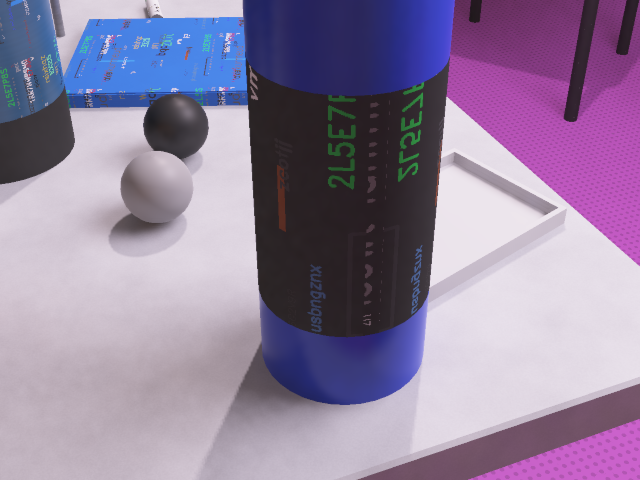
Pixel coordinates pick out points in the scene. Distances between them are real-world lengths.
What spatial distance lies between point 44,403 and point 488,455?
0.195 metres

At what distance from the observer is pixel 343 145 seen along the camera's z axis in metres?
0.317

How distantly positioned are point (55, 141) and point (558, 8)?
2.068 meters

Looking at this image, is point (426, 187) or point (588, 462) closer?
point (426, 187)

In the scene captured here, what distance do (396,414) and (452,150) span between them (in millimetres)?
211

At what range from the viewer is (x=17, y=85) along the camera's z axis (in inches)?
20.10

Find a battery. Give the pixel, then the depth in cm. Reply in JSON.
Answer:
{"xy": [153, 9], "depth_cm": 72.8}

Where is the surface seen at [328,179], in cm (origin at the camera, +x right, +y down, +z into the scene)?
(0.3, -2.2, 32.6)

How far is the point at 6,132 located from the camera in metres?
0.521

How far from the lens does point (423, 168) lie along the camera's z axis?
1.106 feet

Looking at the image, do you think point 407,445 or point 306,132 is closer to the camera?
point 306,132

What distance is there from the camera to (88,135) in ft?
1.920

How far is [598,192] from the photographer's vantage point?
166.8 centimetres

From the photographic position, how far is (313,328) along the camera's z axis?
0.370m

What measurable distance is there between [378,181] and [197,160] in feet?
0.831

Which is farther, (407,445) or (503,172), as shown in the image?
(503,172)

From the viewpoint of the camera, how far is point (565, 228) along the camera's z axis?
0.500 metres

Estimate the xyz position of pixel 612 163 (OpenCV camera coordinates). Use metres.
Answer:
(0.568, -0.149, 1.750)
